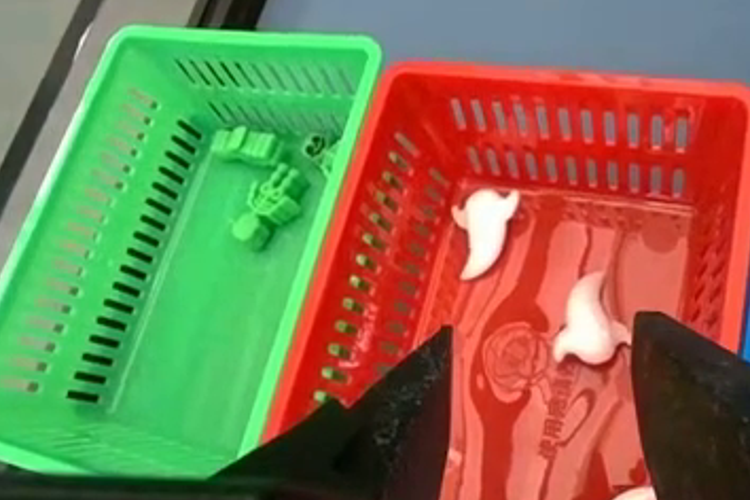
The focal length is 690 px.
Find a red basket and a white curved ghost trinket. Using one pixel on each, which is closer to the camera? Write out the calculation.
Red basket: at (623, 151), depth ~ 21.4 cm
White curved ghost trinket: at (484, 215), depth ~ 23.8 cm
Comparison: 21.4 < 23.8
Closer to the camera: red basket
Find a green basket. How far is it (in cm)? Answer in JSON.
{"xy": [115, 380], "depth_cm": 25.8}
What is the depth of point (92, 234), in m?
0.25
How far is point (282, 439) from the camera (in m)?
0.07
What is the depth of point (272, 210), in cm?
25.7
